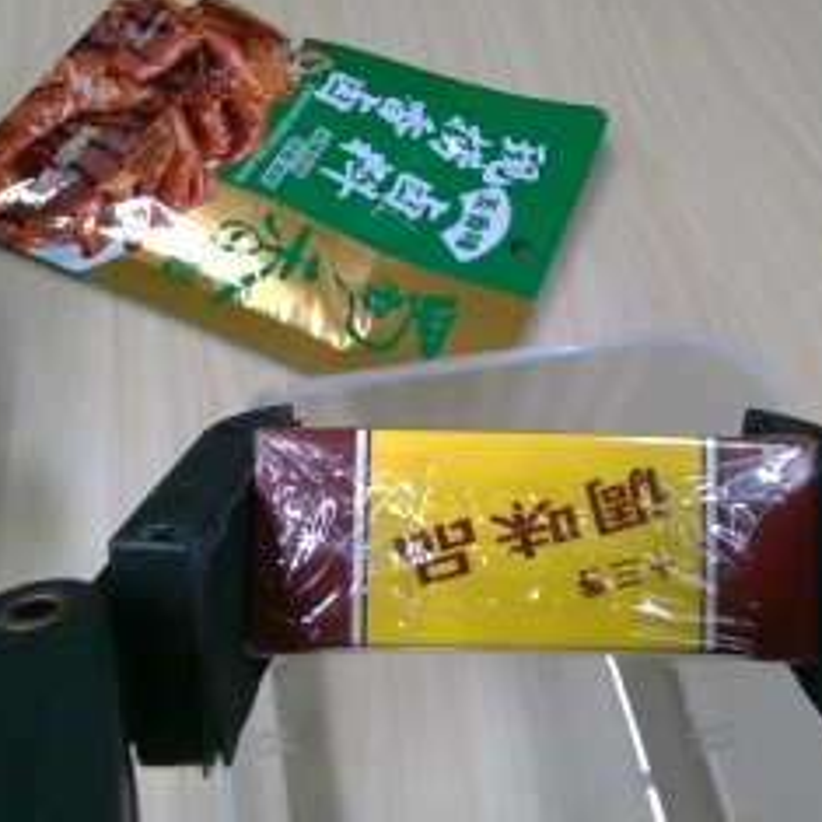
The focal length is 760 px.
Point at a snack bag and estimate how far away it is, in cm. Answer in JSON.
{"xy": [313, 194], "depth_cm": 29.7}
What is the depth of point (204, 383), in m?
0.269
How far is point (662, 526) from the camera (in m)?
0.079
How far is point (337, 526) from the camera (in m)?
0.079
